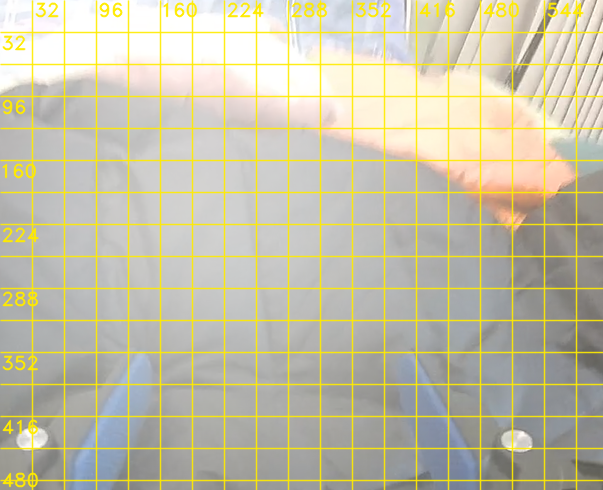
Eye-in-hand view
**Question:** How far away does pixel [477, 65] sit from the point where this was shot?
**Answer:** Around 49.2 in

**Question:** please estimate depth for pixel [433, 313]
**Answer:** Around 6.4 in

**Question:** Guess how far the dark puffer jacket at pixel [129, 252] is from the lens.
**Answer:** Around 5.5 in

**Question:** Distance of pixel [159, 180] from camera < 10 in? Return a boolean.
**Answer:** True

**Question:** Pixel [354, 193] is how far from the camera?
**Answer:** Around 7.0 in

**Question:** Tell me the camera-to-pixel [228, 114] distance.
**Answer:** Around 10.2 in

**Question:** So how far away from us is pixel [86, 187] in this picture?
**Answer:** Around 5.6 in

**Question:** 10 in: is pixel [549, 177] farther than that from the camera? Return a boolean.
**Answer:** True

